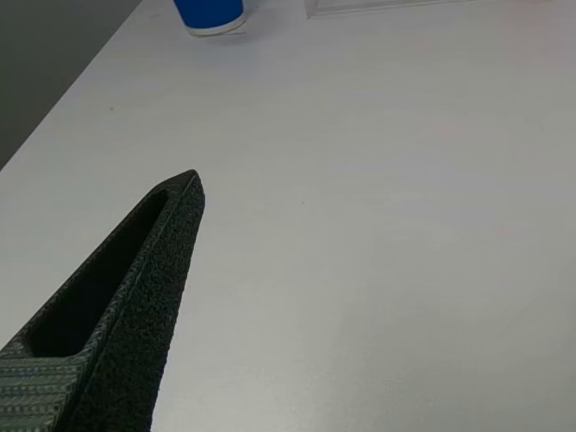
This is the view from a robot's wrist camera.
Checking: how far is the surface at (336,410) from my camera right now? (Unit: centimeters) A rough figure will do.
Around 23 cm.
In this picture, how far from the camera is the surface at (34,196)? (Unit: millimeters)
395 mm, roughly.
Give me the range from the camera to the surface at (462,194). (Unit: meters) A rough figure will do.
That's 0.31 m.
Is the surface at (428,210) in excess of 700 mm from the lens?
nope
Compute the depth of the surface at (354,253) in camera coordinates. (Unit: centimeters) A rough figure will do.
Somewhere near 29 cm.
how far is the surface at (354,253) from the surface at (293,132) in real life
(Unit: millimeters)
About 131 mm, straight-line.
